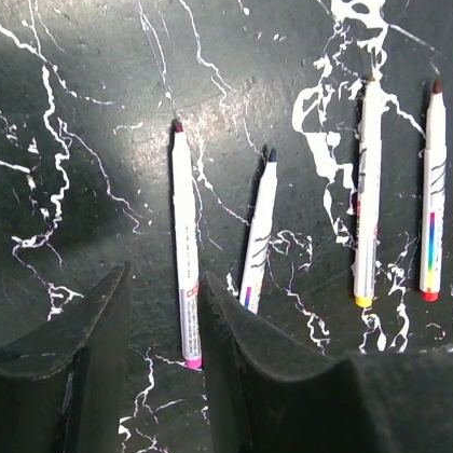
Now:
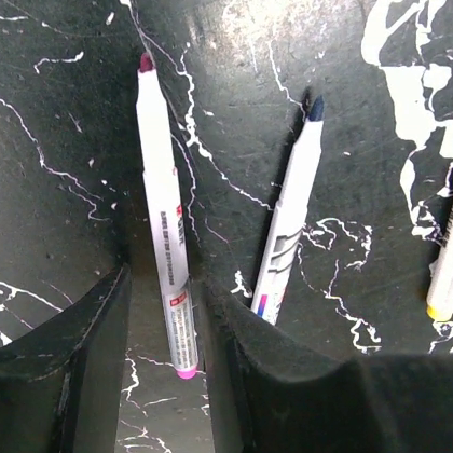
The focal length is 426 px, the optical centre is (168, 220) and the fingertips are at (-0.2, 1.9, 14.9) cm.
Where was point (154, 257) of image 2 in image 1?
[175, 260]
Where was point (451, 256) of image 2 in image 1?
[362, 255]
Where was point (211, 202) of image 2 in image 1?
[212, 219]
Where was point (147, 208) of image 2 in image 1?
[173, 222]
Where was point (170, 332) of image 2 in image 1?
[185, 323]
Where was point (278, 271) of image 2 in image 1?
[257, 265]
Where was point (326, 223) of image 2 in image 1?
[283, 234]
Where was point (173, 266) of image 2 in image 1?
[190, 263]
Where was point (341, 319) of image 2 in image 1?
[300, 314]
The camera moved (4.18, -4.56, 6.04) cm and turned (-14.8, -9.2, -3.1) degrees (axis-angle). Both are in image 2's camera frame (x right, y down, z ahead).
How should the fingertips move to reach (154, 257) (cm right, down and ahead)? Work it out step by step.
Match in image 1: (175, 260)
Lens distortion: small
Corrected for the turn = (175, 260) rotated by (14.8, 9.2, 3.1) degrees = (246, 151)
Shift in y = 151 - 257 = -106 px
Pixels from centre = 151 - 220 = -69 px
Depth = (focal length × move down - pixels from centre × move ahead) / shift = (426 × (-4.56) - (-69) × 6.04) / (-106) = (-1942.56 - (-416.76)) / (-106) = -1525.8 / (-106) = 14.4 cm
Right of the camera = (x - centre x) × depth / focal length = (154 - 168) × 14.4 / 426 = -0.5 cm
Down from the camera = (y - centre y) × depth / focal length = (257 - 220) × 14.4 / 426 = 1.3 cm
From the fingertips = (right, down, depth) - fingertips = (-0.5, 1.3, 14.4) - (-0.2, 1.9, 14.9) = (-0.3, -0.6, -0.5) cm
Between the fingers? yes
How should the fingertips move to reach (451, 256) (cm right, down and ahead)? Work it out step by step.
Match in image 1: (362, 255)
Lens distortion: small
Corrected for the turn = (362, 255) rotated by (14.8, 9.2, 3.1) degrees = (455, 156)
Shift in y = 156 - 256 = -100 px
Pixels from centre = 156 - 220 = -64 px
Depth = (focal length × move down - pixels from centre × move ahead) / shift = (426 × (-4.56) - (-64) × 6.04) / (-100) = (-1942.56 - (-386.56)) / (-100) = -1556 / (-100) = 15.6 cm
Right of the camera ≈ 10.6 cm
Down from the camera ≈ 1.3 cm
From the fingertips = (right, down, depth) - fingertips = (10.6, 1.3, 15.6) - (-0.2, 1.9, 14.9) = (10.8, -0.6, 0.7) cm
Between the fingers? no
